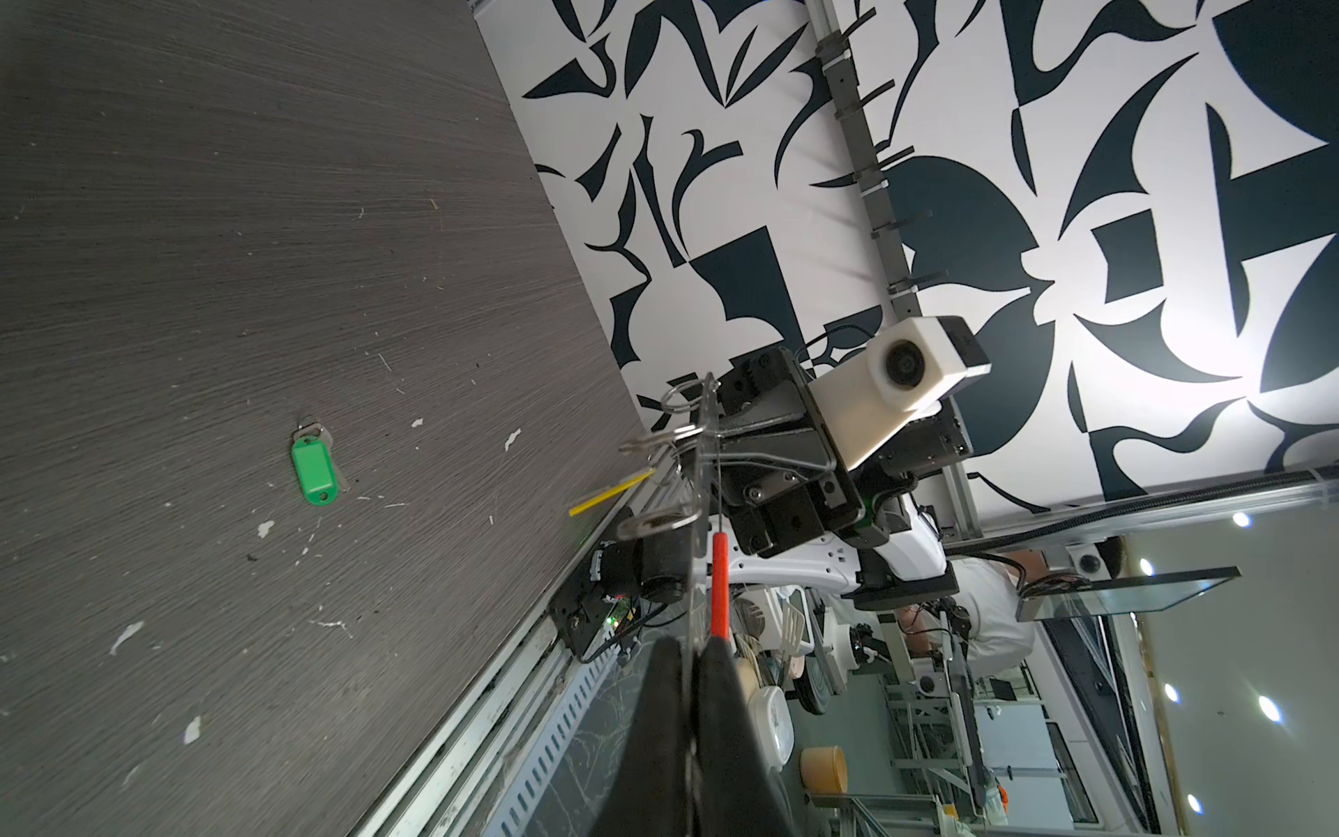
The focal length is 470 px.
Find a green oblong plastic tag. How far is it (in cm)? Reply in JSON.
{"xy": [314, 463], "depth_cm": 34.4}
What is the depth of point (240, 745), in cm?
27.5
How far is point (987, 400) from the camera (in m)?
0.689
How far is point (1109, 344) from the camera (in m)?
0.624
